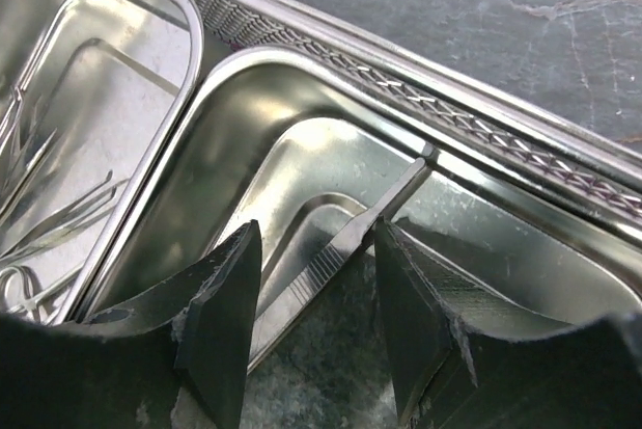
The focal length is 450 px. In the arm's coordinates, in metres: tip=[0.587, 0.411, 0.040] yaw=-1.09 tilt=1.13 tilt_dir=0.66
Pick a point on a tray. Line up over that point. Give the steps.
Tray: pixel (549, 272)
Going straight down, the gripper lands at: (330, 234)
Error right in the picture ≈ 0.070 m
Error up in the picture ≈ -0.014 m
Picture right, in the arm's axes = (cos(yaw), sin(yaw)) = (cos(-1.09), sin(-1.09)) = (0.462, -0.887)
Picture up, in the arm's axes = (-sin(yaw), cos(yaw)) = (0.887, 0.462)
Move = error right × picture right + error up × picture up = 0.070 × (0.462, -0.887) + (-0.014) × (0.887, 0.462) = (0.020, -0.069) m
Target = tip + move = (0.587, 0.411) + (0.020, -0.069) = (0.607, 0.342) m
Length of the move = √(0.020² + (-0.069)²) = 0.072 m
Already lined up (within 0.02 m)? 0.072 ≥ 0.02, so no
